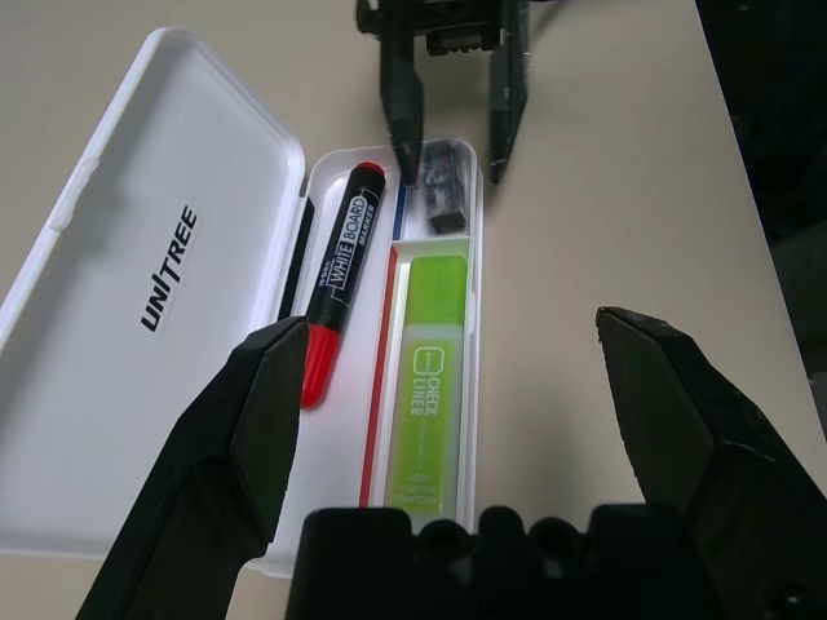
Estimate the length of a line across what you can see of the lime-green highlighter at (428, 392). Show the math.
True span ~ 2.4 cm
Opposite edges: (396, 390), (461, 395)
Span in the image = sqrt((461 - 396)**2 + (395 - 390)**2) = 65 px
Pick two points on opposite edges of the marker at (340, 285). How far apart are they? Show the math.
True span ~ 1.7 cm
Opposite edges: (317, 279), (354, 290)
Span in the image = sqrt((354 - 317)**2 + (290 - 279)**2) = 39 px
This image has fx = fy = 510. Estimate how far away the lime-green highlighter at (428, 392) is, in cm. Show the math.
Distance = focal length * true span / span in the image = 510 * 2.4 / 65 = 18.8 cm
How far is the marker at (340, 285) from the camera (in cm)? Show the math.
Distance = focal length * true span / span in the image = 510 * 1.7 / 39 = 22.2 cm
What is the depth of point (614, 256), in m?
0.217
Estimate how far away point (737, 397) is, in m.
0.082
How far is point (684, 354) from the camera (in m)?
0.092
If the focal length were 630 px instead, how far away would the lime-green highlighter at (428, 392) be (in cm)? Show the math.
Distance = focal length * true span / span in the image = 630 * 2.4 / 65 = 23.3 cm
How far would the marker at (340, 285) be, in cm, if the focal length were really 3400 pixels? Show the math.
Distance = focal length * true span / span in the image = 3400 * 1.7 / 39 = 148.2 cm
